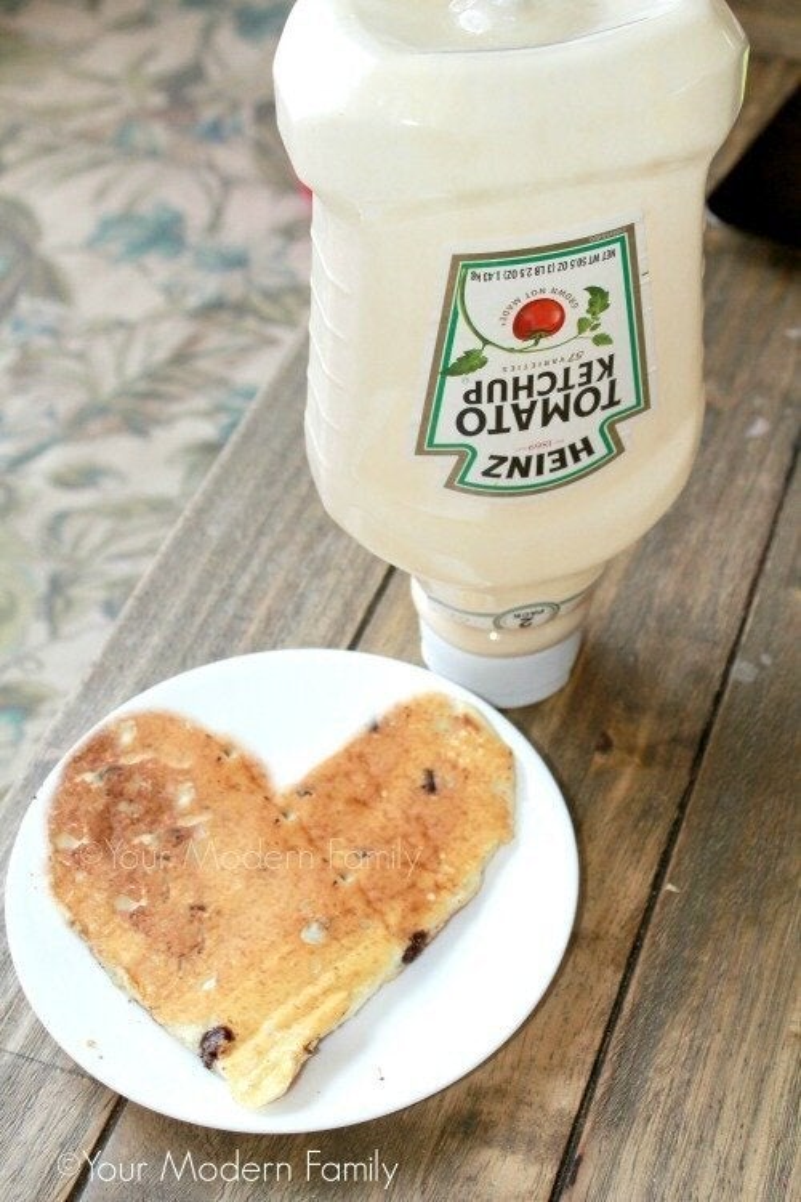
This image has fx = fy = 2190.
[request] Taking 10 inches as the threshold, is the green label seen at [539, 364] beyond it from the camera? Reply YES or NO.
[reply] YES.
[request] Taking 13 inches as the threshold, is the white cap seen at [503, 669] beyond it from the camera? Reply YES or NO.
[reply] YES.
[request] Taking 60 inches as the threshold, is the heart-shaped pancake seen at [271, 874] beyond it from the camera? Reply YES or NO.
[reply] NO.
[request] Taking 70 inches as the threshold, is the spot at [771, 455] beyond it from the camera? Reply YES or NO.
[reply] NO.
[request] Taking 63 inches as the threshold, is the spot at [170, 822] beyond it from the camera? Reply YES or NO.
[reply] NO.
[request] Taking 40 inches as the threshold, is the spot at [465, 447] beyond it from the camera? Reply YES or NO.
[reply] NO.
